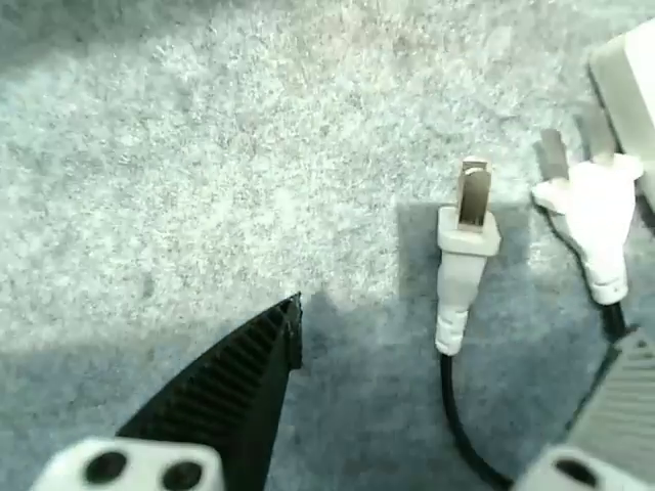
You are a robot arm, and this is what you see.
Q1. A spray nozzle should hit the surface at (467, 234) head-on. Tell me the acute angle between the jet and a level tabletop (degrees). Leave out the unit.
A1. 80

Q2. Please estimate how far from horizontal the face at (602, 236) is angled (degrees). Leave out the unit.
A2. 15

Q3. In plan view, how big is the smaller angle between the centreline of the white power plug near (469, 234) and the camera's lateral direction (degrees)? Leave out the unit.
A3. 87

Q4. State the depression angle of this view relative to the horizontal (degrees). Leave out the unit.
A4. 71

